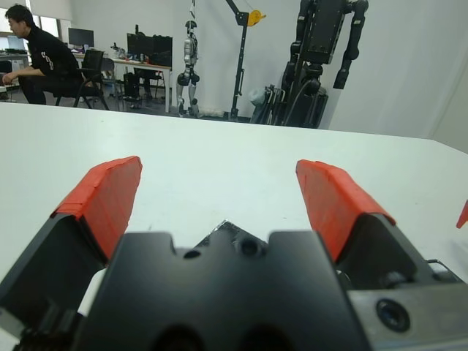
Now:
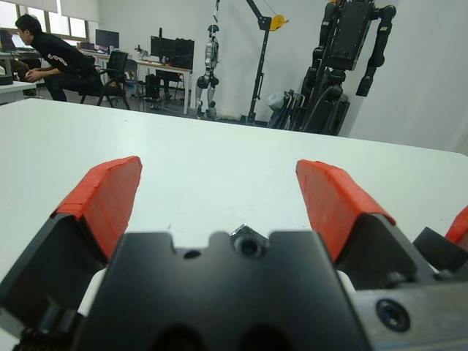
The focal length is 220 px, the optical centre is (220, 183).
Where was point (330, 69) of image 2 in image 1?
[308, 63]
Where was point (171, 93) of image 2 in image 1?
[151, 92]
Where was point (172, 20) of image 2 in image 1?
[148, 17]
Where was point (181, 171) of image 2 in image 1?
[162, 170]
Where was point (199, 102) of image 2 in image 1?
[181, 100]
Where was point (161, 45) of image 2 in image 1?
[139, 43]
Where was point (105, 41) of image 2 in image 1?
[79, 40]
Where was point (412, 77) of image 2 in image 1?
[386, 69]
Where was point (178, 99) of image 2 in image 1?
[159, 98]
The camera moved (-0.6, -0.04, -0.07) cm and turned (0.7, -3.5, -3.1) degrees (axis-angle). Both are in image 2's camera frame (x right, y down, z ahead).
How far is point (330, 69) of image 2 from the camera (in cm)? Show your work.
Match in image 1: (308, 63)
Lens distortion: small
Without the rotation = (308, 63) rotated by (-0.7, 3.5, 3.1) degrees = (330, 69)
Disparity in x = 330 − 330 = 0 px, too small to triangulate
Depth ≈ 157.1 cm
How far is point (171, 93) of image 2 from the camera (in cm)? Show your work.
Match in image 1: (151, 92)
Lens distortion: small
Without the rotation = (151, 92) rotated by (-0.7, 3.5, 3.1) degrees = (171, 93)
Disparity in x = 171 − 171 = 0 px, too small to triangulate
Depth ≈ 360.6 cm
